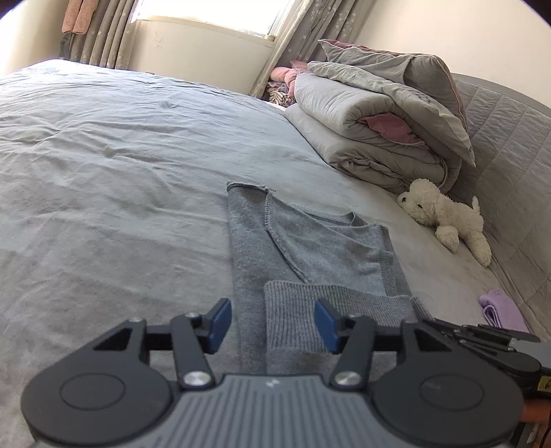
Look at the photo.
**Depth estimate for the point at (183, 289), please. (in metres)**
Its depth is about 0.192 m.

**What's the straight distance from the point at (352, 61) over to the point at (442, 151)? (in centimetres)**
About 47.7 cm, straight-line.

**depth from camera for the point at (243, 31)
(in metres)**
The point at (243, 31) sits about 1.740 m away.

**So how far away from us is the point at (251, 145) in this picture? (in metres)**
I'd say 0.541 m.

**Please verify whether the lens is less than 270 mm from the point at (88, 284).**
yes

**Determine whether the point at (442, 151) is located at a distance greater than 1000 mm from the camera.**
no

